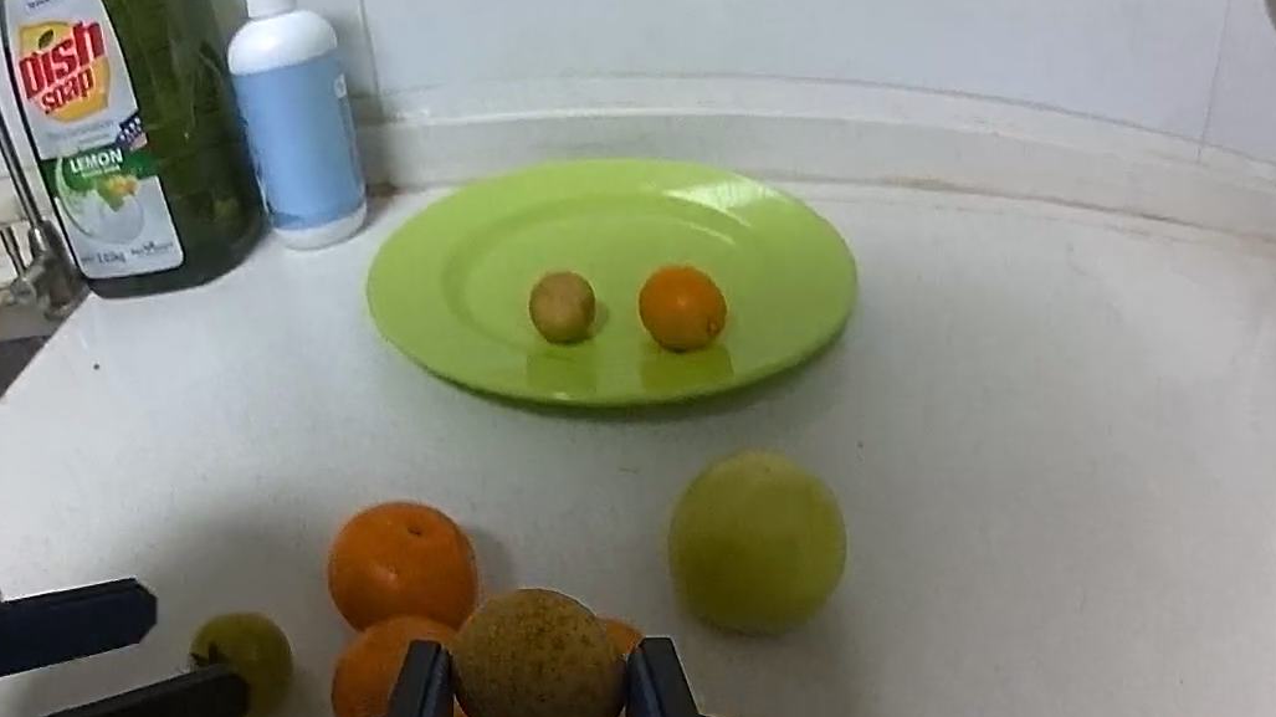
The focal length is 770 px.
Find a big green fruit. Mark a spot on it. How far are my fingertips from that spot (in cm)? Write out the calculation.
Where the fingertips would meet: at (544, 666), depth: about 12.9 cm
Big green fruit: at (758, 533), depth: about 18.9 cm
Forward = object depth - fingertip depth = 18.9 - 12.9 = 6.0 cm
Right of the fingertips: about 5.5 cm
Down from the fingertips: about -1.6 cm
Total distance = sqrt(forward^2 + right^2 + down^2) = sqrt(6.0^2 + 5.5^2 + (-1.6)^2) = 8.3 cm
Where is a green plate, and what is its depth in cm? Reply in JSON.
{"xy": [454, 275], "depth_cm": 35.6}
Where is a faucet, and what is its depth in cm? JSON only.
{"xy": [46, 270], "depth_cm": 41.5}
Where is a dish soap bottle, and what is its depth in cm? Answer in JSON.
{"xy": [108, 29], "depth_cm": 29.2}
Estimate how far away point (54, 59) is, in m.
0.30
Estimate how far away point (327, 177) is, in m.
0.39
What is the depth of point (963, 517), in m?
0.23
